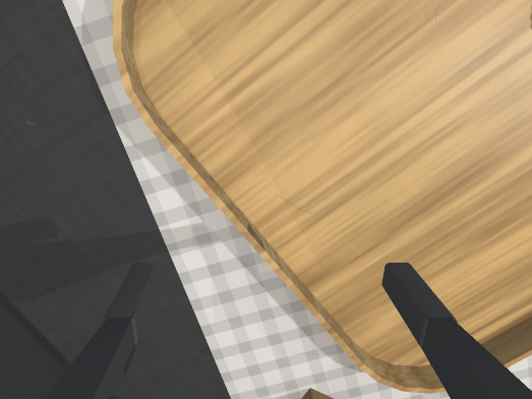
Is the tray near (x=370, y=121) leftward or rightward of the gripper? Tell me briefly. The tray near (x=370, y=121) lies to the gripper's right.
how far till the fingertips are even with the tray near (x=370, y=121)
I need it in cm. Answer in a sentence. Looking down the gripper's axis, the fingertips are behind the tray near (x=370, y=121) by 5.8 cm.
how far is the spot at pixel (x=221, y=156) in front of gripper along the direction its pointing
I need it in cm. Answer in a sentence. Projected onto the approach axis, the distance from the fingertips to the spot at pixel (x=221, y=156) comes to 5.7 cm.
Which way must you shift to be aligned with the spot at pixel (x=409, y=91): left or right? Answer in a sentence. Aligning the TCP with the spot at pixel (x=409, y=91) requires a shift to the right.
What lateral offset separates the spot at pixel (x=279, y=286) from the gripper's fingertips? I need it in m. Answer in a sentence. The horizontal offset in the image from the tool tip to the spot at pixel (x=279, y=286) is 0.010 m to the right.
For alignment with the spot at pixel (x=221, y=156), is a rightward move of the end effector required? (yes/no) no
